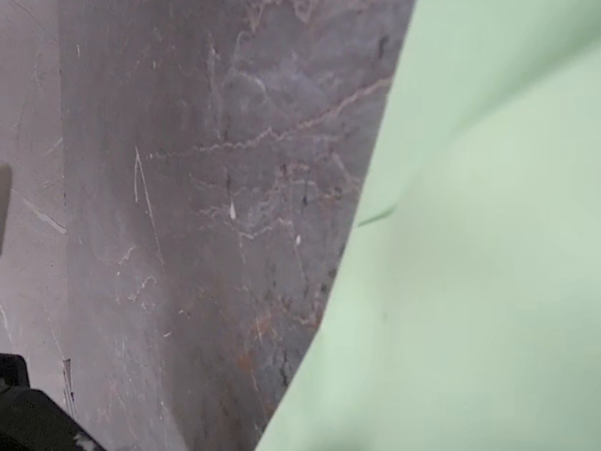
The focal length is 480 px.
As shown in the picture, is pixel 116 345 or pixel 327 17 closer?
pixel 327 17

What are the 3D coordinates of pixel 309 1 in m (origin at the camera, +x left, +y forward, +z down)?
(-0.002, 0.100, -0.041)

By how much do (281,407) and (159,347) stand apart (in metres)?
0.12

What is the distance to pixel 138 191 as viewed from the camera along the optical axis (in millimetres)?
230

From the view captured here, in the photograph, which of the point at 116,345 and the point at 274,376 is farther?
the point at 116,345

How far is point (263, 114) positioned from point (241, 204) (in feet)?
0.08

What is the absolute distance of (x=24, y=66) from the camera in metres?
0.57

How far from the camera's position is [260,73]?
119 millimetres

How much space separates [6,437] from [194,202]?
83 mm

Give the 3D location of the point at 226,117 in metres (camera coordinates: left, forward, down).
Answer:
(0.021, 0.138, -0.028)

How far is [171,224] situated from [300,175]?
96 millimetres

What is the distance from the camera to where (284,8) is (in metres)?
0.11

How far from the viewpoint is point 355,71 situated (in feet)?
0.29

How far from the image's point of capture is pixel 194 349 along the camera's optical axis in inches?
6.62

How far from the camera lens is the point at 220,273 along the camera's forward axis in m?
0.15

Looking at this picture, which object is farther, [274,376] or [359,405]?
[274,376]

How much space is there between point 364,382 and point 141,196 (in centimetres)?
17.2

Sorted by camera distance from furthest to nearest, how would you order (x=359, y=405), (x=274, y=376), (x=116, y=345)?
(x=116, y=345)
(x=274, y=376)
(x=359, y=405)

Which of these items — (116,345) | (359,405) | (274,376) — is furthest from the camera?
(116,345)

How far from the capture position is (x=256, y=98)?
121mm

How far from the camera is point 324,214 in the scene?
0.317ft

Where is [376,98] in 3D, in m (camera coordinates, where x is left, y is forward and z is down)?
(-0.013, 0.083, -0.020)

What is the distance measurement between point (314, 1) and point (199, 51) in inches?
2.61
